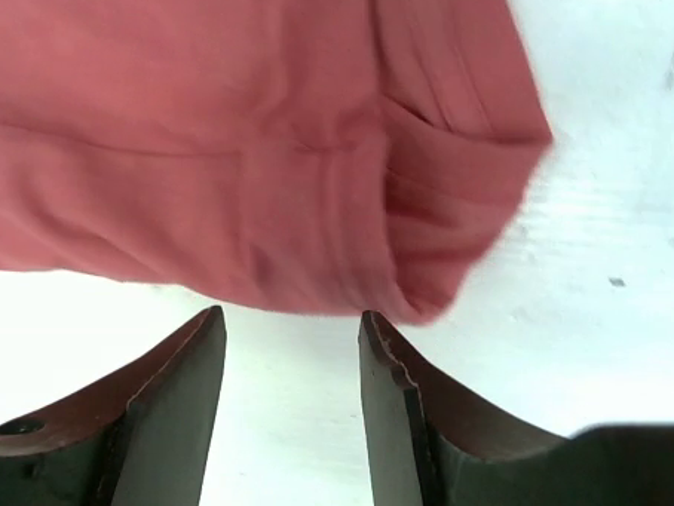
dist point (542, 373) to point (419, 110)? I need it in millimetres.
About 105 millimetres.
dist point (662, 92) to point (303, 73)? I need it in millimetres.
About 102 millimetres.
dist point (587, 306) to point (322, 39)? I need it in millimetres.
About 122 millimetres.
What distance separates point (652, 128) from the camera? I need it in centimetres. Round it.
About 17 centimetres.
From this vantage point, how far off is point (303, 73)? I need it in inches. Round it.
About 7 inches.
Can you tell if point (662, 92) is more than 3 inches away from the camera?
Yes.
